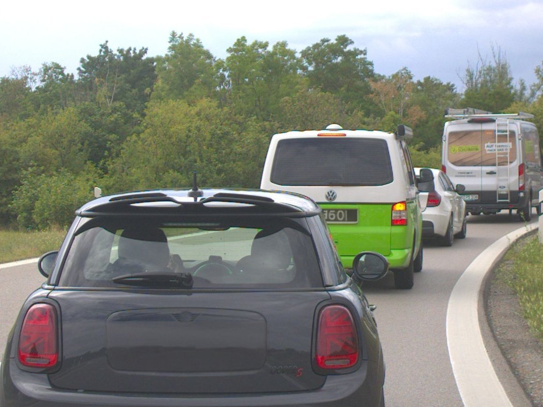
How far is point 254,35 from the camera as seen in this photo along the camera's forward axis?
70885 mm

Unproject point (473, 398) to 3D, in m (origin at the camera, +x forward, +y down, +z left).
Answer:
(10.53, 1.27, -1.32)

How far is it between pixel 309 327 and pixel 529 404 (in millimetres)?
4111

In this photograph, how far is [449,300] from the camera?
1808 centimetres

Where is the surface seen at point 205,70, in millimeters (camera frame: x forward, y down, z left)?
(71357, -5907, 2968)

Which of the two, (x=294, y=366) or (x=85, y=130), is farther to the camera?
(x=85, y=130)

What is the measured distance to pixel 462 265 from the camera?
23.6m

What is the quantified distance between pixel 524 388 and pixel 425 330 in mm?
3756

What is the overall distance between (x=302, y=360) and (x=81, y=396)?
0.93 metres

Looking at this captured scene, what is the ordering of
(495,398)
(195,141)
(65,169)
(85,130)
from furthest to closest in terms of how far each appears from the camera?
1. (85,130)
2. (65,169)
3. (195,141)
4. (495,398)

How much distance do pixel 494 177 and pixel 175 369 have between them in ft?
102

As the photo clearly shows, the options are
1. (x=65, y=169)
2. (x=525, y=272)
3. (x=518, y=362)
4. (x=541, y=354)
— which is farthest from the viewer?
(x=65, y=169)

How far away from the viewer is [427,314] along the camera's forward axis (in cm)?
1643

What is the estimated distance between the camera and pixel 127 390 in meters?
6.58

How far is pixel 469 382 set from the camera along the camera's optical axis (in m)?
11.3

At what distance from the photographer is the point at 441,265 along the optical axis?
23.7 meters

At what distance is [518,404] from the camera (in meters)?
10.3

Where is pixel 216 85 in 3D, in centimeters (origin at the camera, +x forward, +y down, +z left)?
(7053, -517, 245)

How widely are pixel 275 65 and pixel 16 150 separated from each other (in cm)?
1627

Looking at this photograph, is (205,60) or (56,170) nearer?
(56,170)

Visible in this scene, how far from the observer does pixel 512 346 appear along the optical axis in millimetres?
14012

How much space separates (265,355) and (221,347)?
227mm

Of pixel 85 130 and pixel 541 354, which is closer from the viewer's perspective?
pixel 541 354
